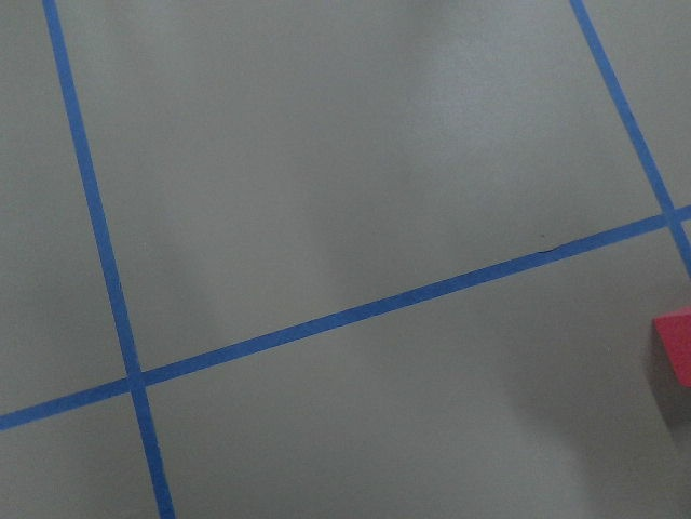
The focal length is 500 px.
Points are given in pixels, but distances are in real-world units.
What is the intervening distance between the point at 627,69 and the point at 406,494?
357 millimetres

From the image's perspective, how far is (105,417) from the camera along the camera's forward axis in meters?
0.346

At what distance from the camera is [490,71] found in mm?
386

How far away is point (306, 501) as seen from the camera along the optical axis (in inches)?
13.30

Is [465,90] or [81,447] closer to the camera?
[81,447]

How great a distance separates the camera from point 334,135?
14.88 inches

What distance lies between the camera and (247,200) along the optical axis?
0.370m

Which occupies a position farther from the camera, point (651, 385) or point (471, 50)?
point (471, 50)

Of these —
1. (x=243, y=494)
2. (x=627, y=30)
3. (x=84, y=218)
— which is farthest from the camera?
(x=627, y=30)

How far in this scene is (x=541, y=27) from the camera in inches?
15.44

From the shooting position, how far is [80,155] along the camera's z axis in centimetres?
37.5

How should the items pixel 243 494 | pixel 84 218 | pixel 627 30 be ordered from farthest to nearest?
1. pixel 627 30
2. pixel 84 218
3. pixel 243 494

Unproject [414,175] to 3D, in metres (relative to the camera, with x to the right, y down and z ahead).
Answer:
(0.051, -0.064, 0.373)

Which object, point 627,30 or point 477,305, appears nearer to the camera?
point 477,305

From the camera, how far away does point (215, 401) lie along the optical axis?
0.348 metres

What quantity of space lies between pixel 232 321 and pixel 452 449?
17.7cm

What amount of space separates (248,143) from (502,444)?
0.282m

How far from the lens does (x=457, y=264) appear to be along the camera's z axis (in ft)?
1.190

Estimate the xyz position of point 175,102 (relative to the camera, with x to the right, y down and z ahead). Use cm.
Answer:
(-13.0, -12.1, 38.2)

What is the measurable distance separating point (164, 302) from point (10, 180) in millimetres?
151

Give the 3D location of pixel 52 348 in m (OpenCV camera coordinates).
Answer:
(-0.207, 0.061, 0.353)

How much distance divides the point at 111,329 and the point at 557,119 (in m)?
0.363

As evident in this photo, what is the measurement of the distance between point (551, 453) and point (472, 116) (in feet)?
0.815
